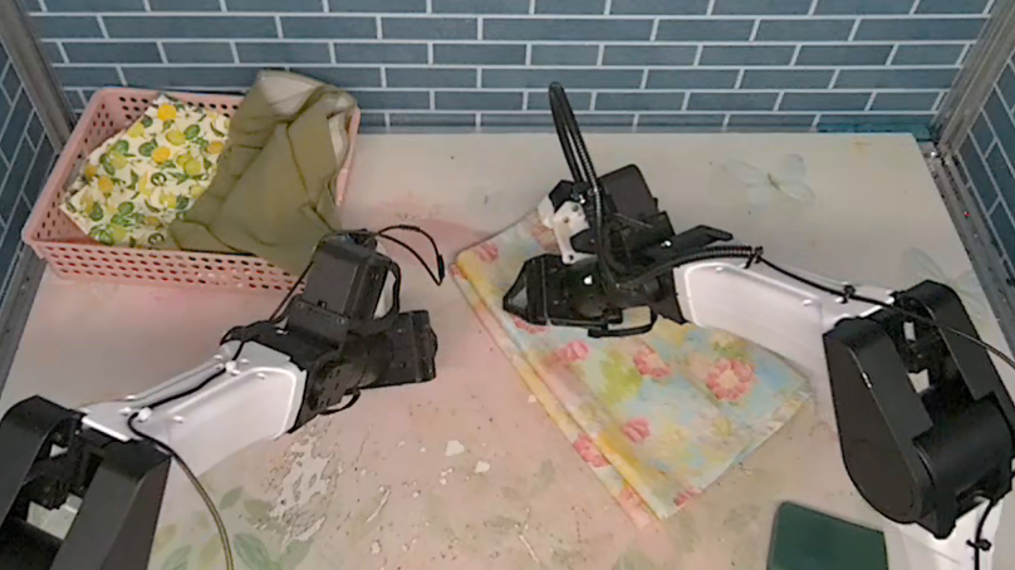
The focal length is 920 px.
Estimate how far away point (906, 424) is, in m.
0.550
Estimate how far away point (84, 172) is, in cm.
113.3
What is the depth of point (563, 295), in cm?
90.8
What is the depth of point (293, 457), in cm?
94.3
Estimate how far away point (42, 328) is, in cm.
105.2
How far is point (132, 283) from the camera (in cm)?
106.8
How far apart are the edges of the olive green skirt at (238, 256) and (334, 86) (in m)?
0.242
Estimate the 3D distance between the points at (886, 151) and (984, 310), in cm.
26.9
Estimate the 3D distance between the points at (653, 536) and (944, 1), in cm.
73.1
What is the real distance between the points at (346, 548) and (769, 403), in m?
0.452
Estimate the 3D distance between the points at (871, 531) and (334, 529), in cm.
51.7
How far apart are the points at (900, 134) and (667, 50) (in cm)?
37.0
